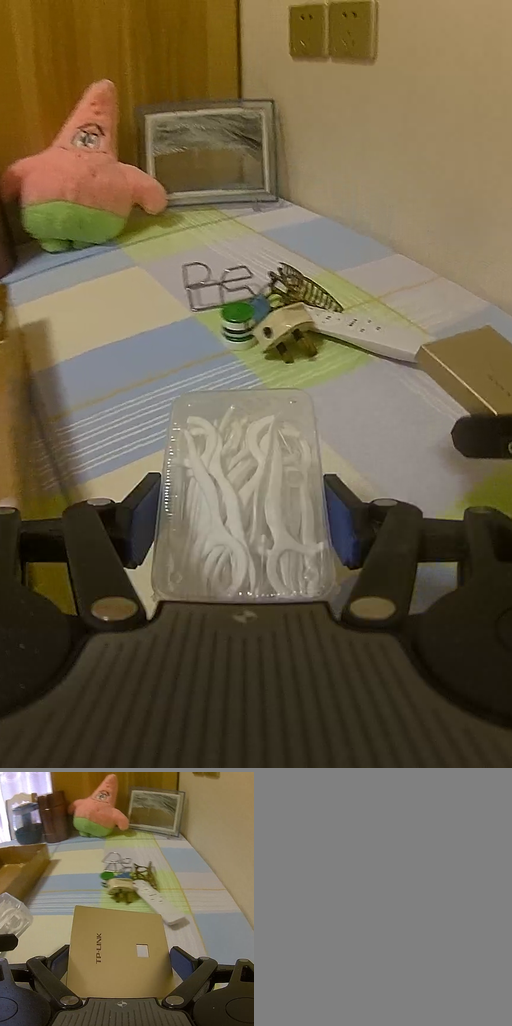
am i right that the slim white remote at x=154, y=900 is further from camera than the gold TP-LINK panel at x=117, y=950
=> yes
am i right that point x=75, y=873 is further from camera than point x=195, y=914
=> yes
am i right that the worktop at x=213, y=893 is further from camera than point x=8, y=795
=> no
